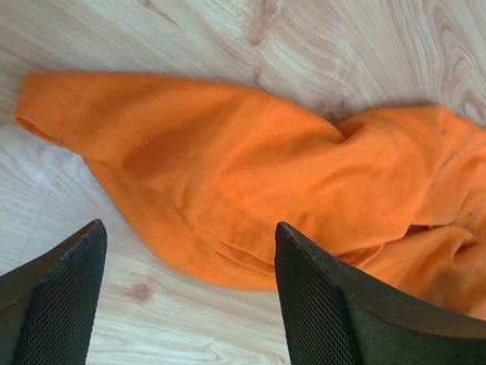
* **the orange cloth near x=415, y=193 left or right of hand:** Right
* **the orange cloth approach-axis distance ahead of gripper:** 10 cm
